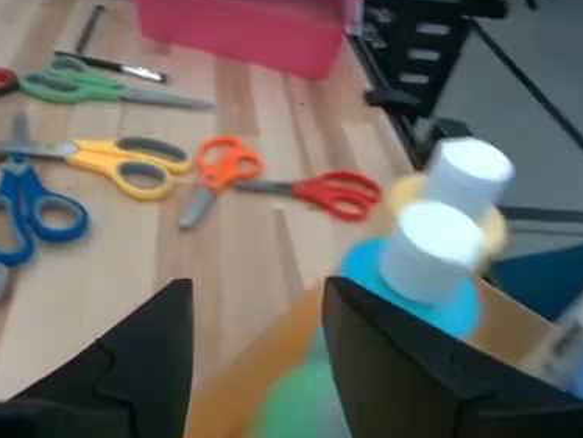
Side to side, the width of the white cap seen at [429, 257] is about 1.0 in.
